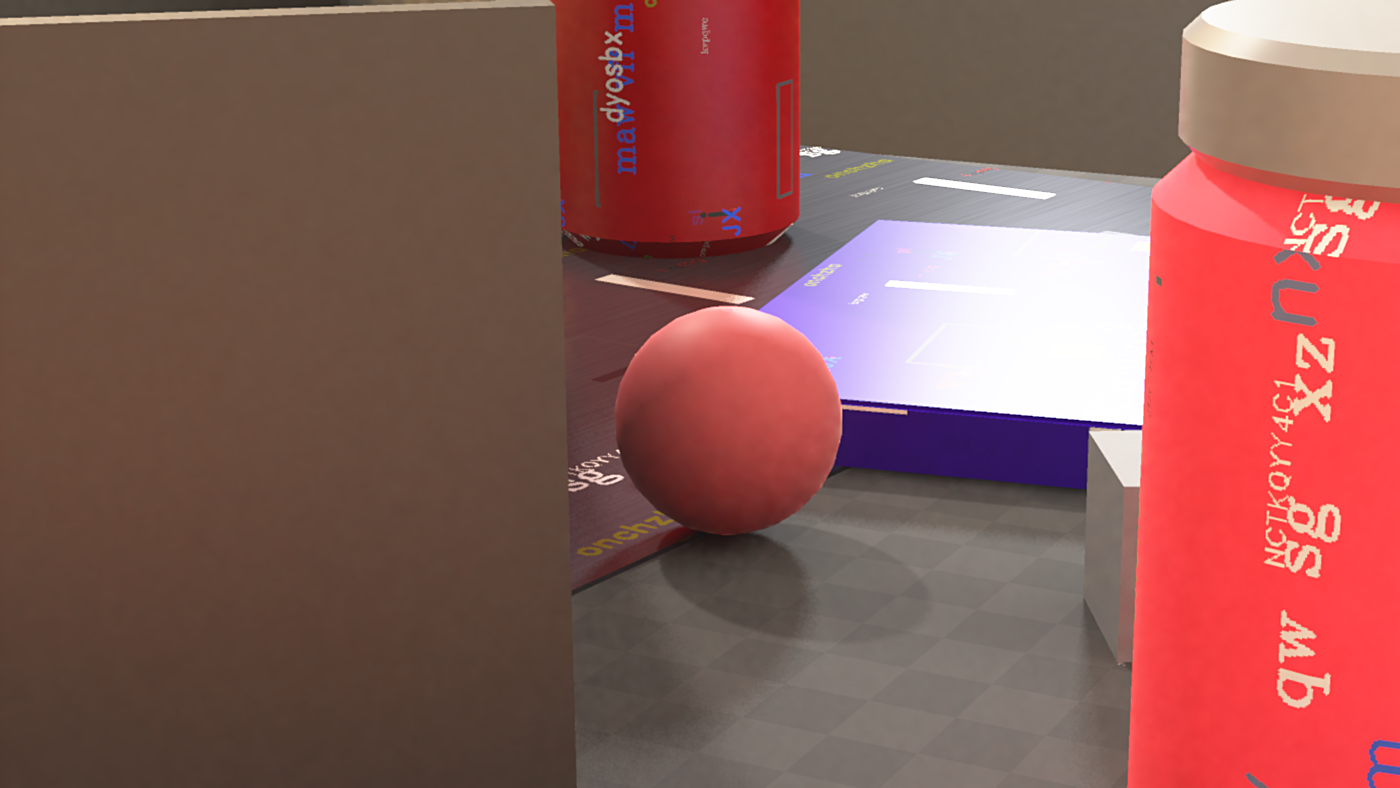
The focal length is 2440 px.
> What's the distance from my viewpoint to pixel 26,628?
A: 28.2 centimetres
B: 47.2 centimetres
A
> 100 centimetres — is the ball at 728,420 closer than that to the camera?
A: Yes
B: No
A
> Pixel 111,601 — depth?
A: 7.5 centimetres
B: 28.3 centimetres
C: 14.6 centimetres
B
